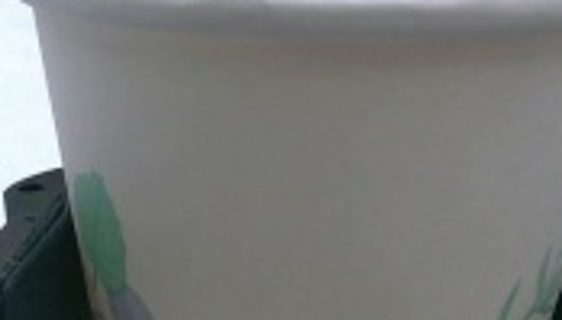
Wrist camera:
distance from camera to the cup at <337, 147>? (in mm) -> 59 mm
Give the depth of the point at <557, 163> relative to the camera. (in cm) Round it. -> 7 cm
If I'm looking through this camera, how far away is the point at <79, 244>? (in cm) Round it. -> 8 cm
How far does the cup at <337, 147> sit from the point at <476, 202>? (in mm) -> 15 mm
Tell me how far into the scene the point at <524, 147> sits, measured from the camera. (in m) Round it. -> 0.06 m
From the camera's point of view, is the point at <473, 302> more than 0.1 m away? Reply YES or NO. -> NO
